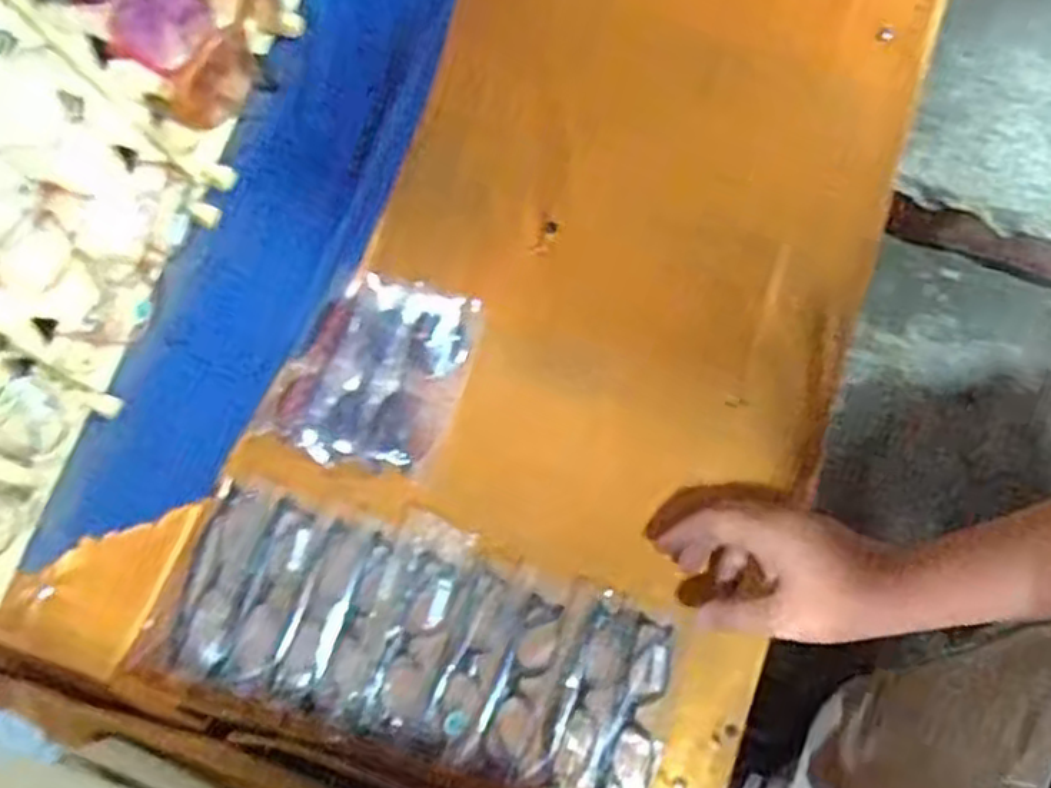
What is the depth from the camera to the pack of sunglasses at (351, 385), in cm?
73.2
